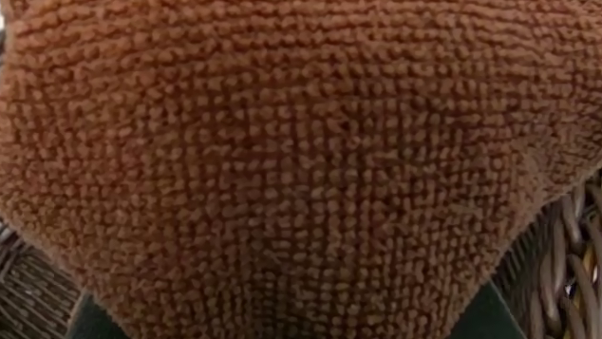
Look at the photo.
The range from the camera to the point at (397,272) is 6.6 cm.
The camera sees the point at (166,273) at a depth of 6.3 cm.
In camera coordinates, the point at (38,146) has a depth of 5.7 cm.
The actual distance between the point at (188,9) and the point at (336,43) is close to 1.4 cm.
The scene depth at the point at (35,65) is 5.4 cm.
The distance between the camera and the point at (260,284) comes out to 6.5 cm.
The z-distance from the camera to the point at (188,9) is 5.3 cm.
